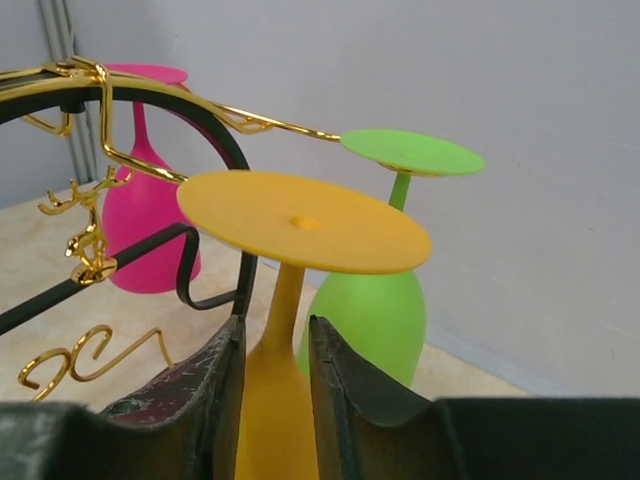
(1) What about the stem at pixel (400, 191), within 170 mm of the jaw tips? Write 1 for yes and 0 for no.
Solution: 1
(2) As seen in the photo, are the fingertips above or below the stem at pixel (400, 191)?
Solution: below
